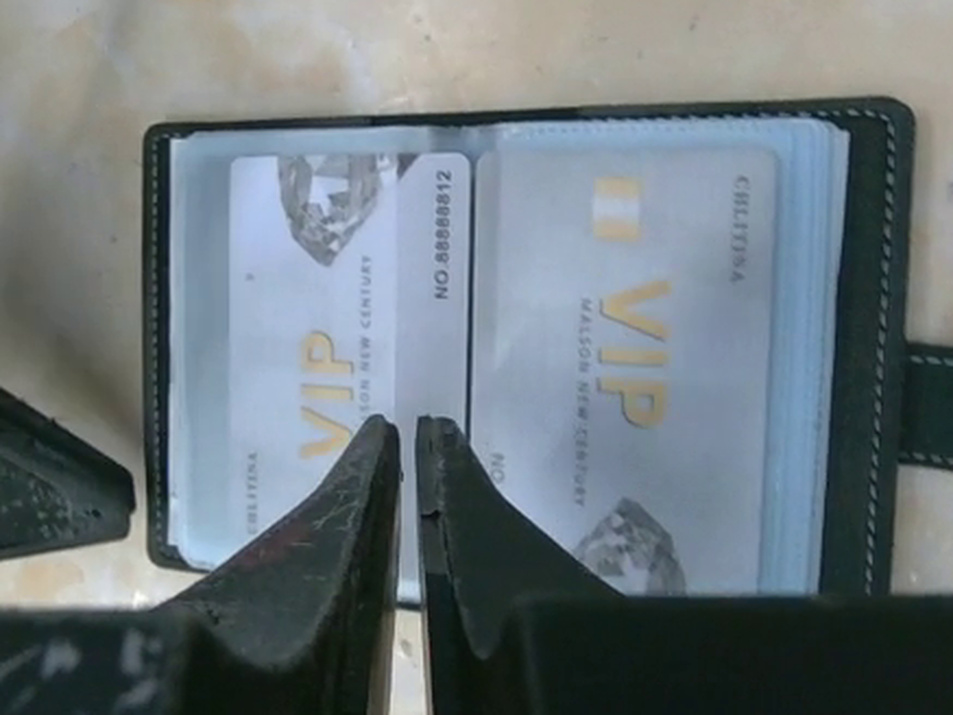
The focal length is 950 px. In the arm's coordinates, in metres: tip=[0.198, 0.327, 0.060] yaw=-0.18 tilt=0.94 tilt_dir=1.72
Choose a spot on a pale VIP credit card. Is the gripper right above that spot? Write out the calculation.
Pale VIP credit card: at (624, 238)
Going straight down, the gripper lands at: (487, 413)
Error right in the image ≈ 0.027 m
Error up in the image ≈ 0.032 m
Image right, in the arm's axes = (cos(yaw), sin(yaw)) = (cos(-0.18), sin(-0.18)) = (0.984, -0.179)
Image up, in the arm's axes = (-sin(yaw), cos(yaw)) = (0.179, 0.984)
Move = error right × image right + error up × image up = 0.027 × (0.984, -0.179) + 0.032 × (0.179, 0.984) = (0.032, 0.027) m
Target = tip + move = (0.198, 0.327) + (0.032, 0.027) = (0.230, 0.354) m
Length of the move = √(0.032² + 0.027²) = 0.042 m
Lined up (within 0.02 m)? 0.042 ≥ 0.02, so no
